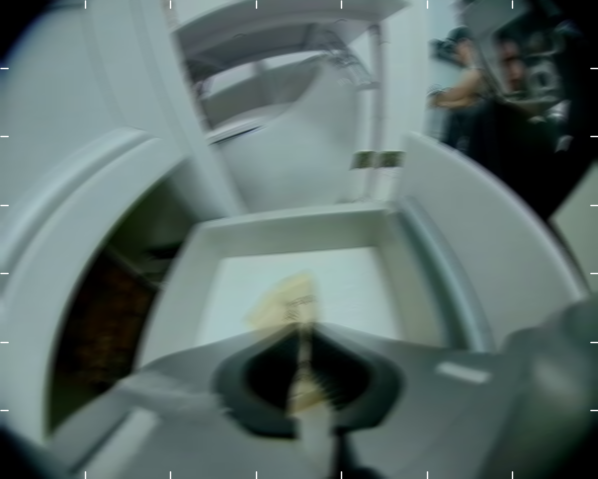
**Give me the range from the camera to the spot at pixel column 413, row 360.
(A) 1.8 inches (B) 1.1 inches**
(A)

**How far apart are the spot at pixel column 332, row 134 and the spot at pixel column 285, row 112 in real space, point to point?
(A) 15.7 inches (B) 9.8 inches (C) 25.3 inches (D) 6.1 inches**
(D)

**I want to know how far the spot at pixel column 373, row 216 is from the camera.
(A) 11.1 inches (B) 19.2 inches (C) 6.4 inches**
(C)

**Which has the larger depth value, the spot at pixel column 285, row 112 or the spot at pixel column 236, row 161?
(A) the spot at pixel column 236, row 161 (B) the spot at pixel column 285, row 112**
(A)

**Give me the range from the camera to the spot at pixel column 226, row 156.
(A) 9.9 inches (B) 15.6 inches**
(B)

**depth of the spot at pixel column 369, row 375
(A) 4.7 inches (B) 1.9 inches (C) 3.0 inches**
(B)

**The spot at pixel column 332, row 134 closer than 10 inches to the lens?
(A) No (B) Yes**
(A)

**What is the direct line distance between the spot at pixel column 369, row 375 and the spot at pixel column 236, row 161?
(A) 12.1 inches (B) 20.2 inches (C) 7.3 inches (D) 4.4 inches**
(B)

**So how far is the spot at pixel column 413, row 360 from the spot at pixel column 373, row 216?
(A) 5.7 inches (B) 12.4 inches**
(A)

